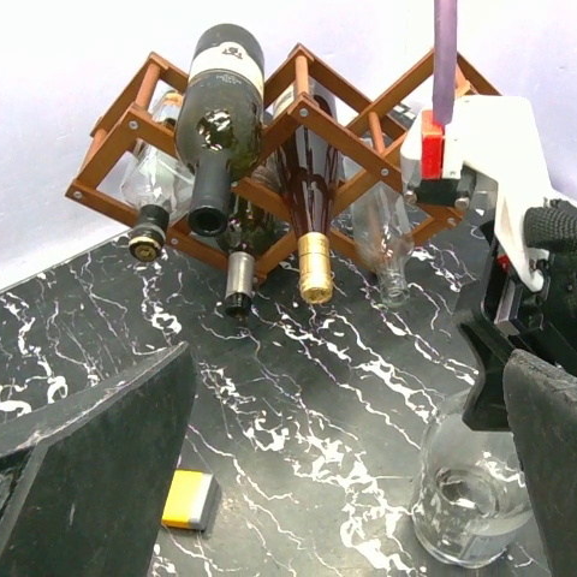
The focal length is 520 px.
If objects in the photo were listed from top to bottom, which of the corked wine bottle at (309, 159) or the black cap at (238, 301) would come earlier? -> the corked wine bottle
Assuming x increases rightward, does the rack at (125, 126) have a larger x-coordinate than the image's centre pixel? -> no
